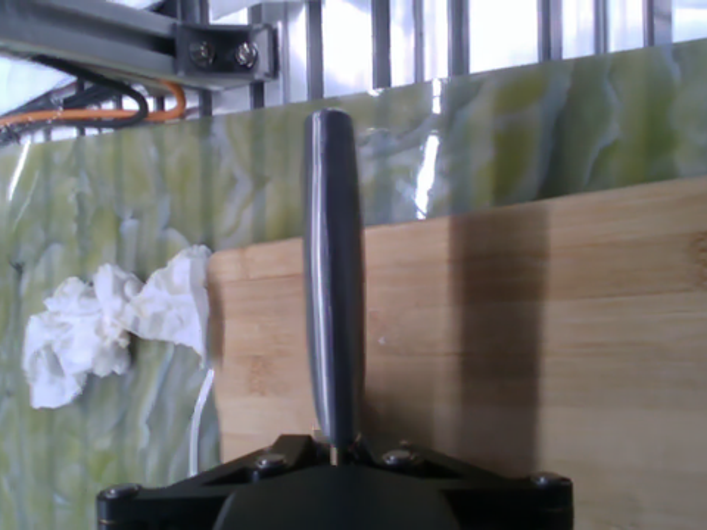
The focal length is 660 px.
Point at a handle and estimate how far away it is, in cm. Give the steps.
Pixel: (333, 252)
Edge pixels: (329, 109), (338, 446)
Apparent size = sqrt((338 - 329)^2 + (446 - 109)^2) = 337 px
Actual size ≈ 7.8 cm
Depth = focal length * actual size / apparent size = 660 * 7.8 / 337 = 15.3 cm
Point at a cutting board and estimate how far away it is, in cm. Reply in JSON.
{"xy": [592, 318], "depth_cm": 24.2}
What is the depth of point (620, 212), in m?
0.24
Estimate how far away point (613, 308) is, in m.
0.24
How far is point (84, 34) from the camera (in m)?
0.30
